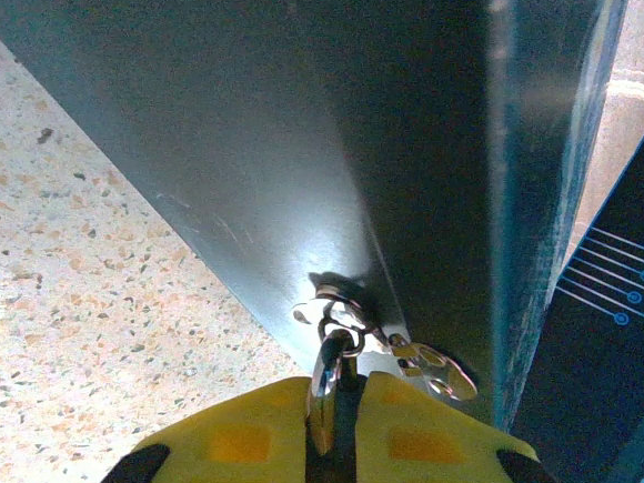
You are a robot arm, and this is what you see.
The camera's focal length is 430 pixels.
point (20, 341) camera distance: 119 mm
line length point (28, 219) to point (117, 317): 43 mm
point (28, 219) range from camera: 107 mm
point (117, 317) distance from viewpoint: 138 mm
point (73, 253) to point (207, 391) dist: 91 mm
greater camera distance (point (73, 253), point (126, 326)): Point (126, 326)
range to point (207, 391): 184 mm
